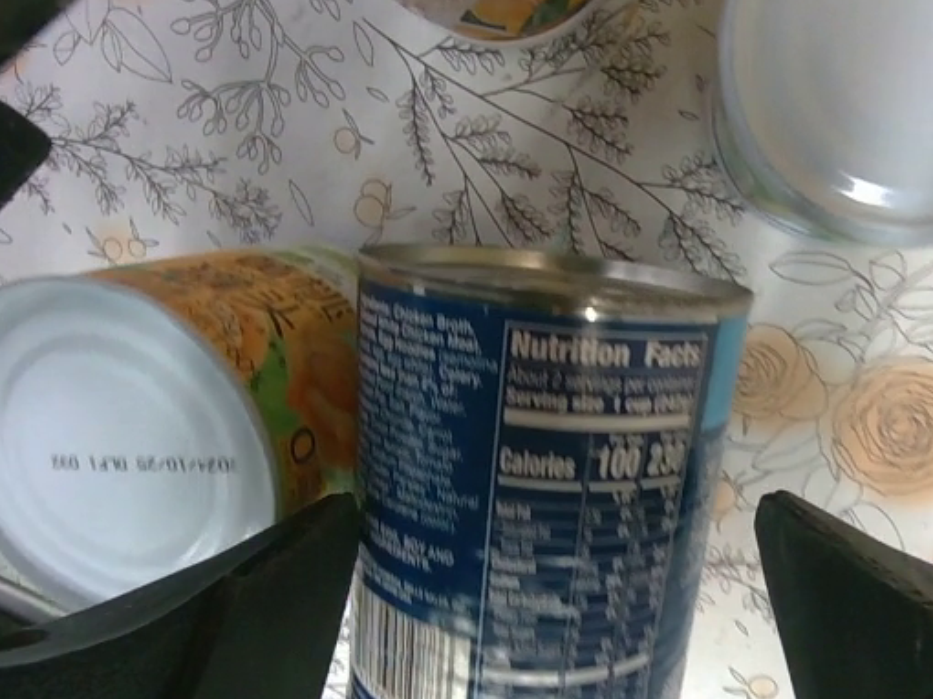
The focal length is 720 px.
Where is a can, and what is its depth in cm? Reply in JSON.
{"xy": [546, 392], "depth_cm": 12.2}
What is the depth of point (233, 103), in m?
0.205
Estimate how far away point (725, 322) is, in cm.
13.5
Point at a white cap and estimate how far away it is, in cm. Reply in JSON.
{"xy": [123, 465], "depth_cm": 13.9}
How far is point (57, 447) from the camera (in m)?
0.140
